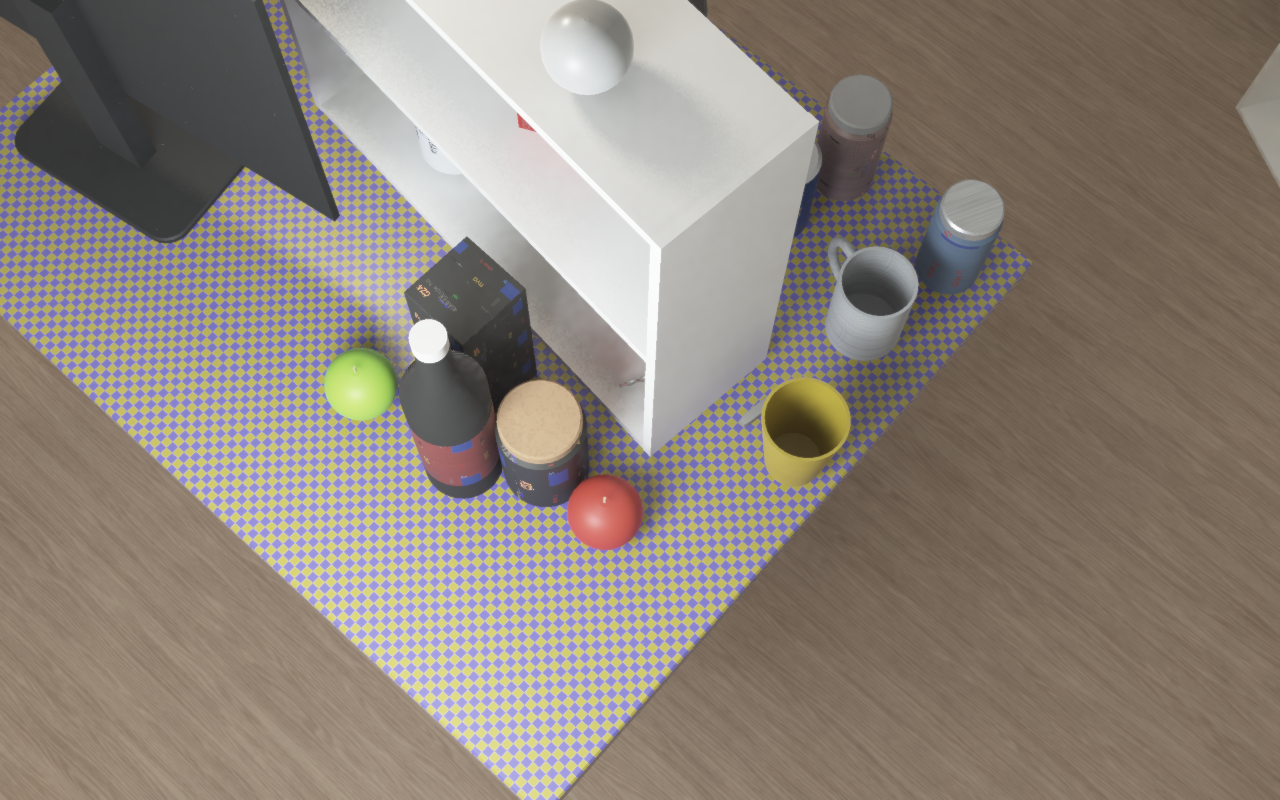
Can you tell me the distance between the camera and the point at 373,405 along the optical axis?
1471 millimetres

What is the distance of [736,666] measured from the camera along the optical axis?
218.5 centimetres

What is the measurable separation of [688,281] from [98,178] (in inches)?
28.76

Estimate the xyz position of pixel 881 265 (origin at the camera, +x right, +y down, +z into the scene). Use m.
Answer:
(0.232, -0.129, 1.502)

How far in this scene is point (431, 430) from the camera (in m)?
1.313

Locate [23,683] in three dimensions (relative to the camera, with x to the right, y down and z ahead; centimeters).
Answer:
(-85.4, 39.3, 216.6)

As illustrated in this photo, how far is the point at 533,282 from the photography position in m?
1.558

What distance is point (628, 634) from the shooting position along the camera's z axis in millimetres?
1442

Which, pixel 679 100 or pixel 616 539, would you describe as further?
pixel 616 539

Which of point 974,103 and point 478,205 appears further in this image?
point 974,103

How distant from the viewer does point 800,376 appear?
1.536m

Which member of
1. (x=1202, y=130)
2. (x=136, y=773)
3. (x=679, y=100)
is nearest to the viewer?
(x=679, y=100)

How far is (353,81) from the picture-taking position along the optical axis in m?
1.639

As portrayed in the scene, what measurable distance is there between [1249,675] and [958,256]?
103.5 centimetres

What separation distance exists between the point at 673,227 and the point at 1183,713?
1.413m

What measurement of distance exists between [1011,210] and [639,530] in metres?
1.206

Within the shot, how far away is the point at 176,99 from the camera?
4.703ft
